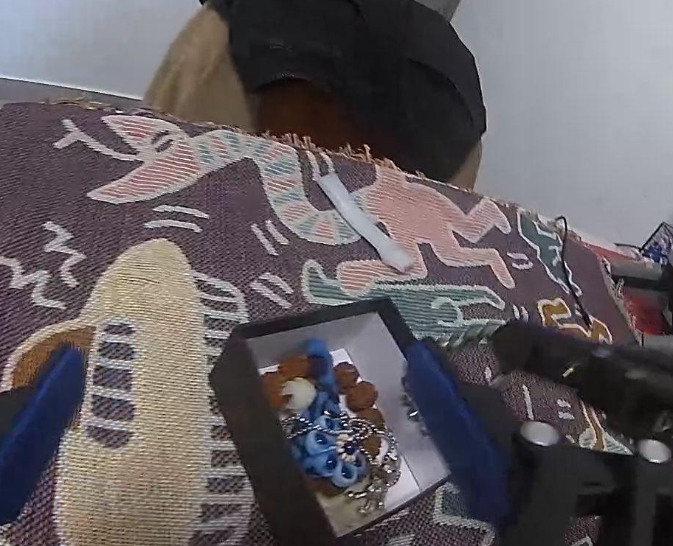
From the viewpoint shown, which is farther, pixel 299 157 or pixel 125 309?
pixel 299 157

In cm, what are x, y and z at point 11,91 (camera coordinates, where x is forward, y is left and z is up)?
(129.2, 121.9, 67.6)

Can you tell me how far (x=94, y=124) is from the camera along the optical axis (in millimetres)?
326

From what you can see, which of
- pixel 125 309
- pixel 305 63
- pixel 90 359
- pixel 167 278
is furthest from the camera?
pixel 305 63

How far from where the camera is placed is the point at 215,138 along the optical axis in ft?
1.25

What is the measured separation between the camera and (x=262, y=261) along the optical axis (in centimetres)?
33.8

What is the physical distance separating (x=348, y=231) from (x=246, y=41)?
10.49 inches

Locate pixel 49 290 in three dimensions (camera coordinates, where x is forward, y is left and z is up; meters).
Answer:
(0.236, 0.173, -0.015)

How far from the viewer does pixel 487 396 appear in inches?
4.17

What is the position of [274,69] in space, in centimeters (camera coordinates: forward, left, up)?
(48.7, 6.6, 23.7)

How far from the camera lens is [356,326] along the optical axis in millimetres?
285

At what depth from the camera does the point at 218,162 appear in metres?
0.38

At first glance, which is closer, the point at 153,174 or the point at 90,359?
the point at 90,359

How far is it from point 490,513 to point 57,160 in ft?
1.18

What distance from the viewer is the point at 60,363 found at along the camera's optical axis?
0.325 feet

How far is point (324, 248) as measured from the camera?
0.38 meters

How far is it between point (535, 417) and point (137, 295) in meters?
0.34

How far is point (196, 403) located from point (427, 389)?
16.7cm

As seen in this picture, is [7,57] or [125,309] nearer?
[125,309]

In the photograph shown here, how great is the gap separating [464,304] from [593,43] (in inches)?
43.54

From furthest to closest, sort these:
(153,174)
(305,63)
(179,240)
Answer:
(305,63) > (153,174) > (179,240)

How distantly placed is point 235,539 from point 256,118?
1.552ft

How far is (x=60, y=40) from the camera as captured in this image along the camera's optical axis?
4.089 ft
